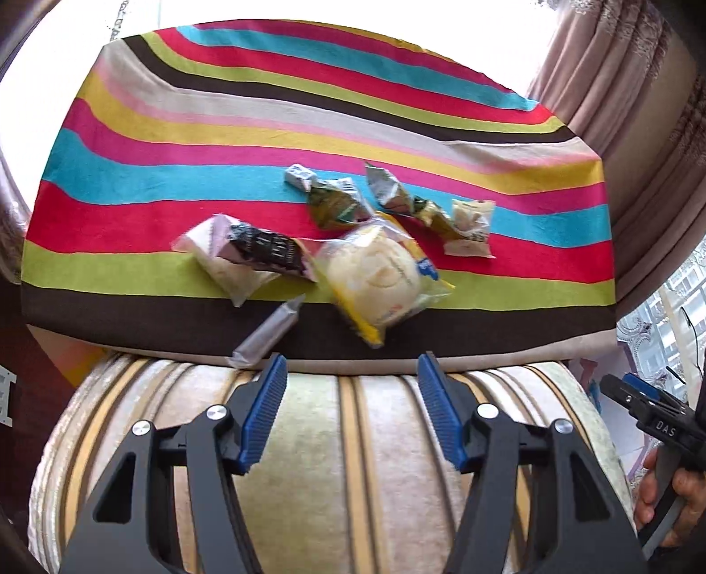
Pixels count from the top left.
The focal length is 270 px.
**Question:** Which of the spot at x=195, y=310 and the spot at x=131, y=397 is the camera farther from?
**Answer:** spot at x=195, y=310

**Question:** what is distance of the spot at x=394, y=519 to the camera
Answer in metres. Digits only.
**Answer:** 0.090

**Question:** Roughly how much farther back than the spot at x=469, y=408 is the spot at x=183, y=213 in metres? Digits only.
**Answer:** 0.148

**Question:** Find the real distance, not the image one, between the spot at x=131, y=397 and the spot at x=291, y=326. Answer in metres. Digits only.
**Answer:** 0.125

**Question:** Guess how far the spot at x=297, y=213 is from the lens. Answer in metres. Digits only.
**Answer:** 0.255

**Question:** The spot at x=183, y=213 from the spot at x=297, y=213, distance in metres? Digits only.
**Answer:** 0.116

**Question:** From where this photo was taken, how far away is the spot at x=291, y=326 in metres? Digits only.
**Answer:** 0.193

